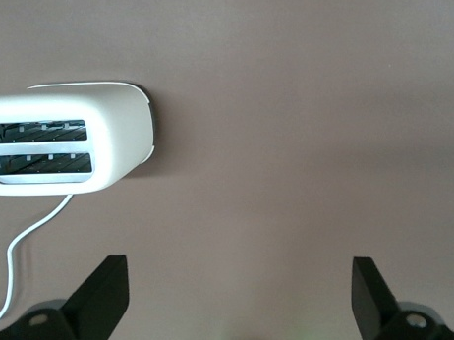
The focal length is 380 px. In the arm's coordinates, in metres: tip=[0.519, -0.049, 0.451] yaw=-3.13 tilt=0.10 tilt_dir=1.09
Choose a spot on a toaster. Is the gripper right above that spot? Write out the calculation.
Toaster: pixel (49, 146)
Where the gripper would land: (271, 124)
Gap right in the picture ≈ -0.279 m
Gap up in the picture ≈ -0.005 m
Picture right, in the arm's axes = (cos(yaw), sin(yaw)) = (cos(-3.13), sin(-3.13)) = (-1.000, -0.012)
Picture up, in the arm's axes = (-sin(yaw), cos(yaw)) = (0.012, -1.000)
Move = gap right × picture right + gap up × picture up = -0.279 × (-1.000, -0.012) + (-0.005) × (0.012, -1.000) = (0.279, 0.008) m
Target = tip + move = (0.519, -0.049) + (0.279, 0.008) = (0.798, -0.041) m
Distance to move = √(0.279² + 0.008²) = 0.279 m
Lined up (within 0.02 m)? 0.279 ≥ 0.02, so no
